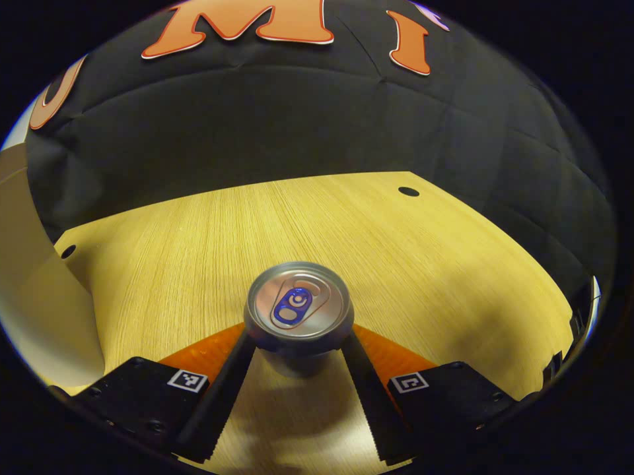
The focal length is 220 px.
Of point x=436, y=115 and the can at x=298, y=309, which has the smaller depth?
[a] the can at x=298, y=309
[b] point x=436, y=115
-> a
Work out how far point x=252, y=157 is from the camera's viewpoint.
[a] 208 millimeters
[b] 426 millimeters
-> b
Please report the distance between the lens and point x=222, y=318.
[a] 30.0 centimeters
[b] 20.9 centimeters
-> b
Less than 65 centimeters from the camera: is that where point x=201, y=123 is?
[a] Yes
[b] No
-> a
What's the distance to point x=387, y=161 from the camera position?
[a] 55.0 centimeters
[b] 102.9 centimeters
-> a
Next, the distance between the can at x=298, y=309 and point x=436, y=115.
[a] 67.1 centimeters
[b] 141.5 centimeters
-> a
